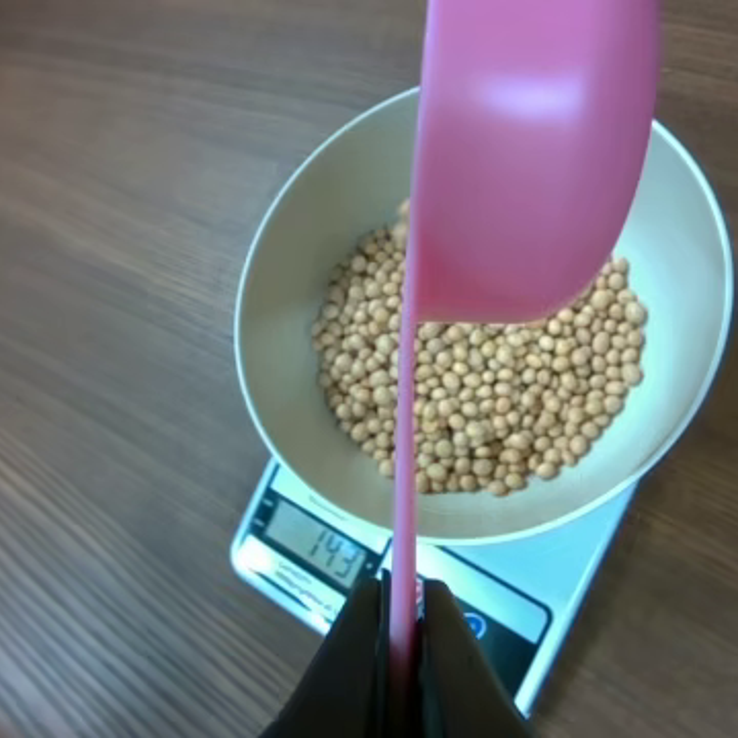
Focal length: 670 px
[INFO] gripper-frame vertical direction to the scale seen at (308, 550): down
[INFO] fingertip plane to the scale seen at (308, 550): 7 in
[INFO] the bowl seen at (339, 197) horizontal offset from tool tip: 1 in left
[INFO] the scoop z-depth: 3 in
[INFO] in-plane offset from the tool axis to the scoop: 1 in right and 3 in up
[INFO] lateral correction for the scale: 2 in left
